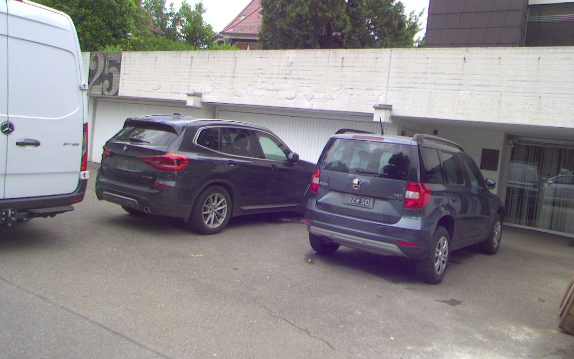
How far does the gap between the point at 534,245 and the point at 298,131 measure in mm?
5698

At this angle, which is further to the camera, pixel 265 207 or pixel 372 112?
pixel 372 112

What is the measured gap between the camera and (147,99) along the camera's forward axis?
44.2 feet

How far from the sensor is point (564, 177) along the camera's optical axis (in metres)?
9.89

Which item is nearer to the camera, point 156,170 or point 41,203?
point 41,203

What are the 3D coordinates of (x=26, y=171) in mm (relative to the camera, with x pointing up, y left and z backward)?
(89, 2765, -5094)

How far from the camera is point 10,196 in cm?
502

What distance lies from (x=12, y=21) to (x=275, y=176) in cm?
423

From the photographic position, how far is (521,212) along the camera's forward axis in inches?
410

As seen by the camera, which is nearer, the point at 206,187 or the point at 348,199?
the point at 348,199

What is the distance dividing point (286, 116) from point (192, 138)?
5.08 metres

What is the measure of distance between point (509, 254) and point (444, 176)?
11.1ft

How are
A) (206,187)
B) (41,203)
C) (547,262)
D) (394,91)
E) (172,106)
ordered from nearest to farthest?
(41,203), (206,187), (547,262), (394,91), (172,106)

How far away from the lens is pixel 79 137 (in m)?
5.56

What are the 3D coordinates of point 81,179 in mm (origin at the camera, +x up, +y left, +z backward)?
(-1, 2436, -5666)

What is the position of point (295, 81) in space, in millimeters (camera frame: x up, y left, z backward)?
(2170, -206, -10520)

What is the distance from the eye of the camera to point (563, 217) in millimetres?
9921

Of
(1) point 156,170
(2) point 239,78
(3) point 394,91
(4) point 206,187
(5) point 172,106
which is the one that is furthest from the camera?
(5) point 172,106

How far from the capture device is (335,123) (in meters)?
10.6

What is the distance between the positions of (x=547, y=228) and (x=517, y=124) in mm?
3560

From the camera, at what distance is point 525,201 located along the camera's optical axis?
1036 centimetres

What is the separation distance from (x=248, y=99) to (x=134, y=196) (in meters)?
5.53

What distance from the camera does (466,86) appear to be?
27.2 ft
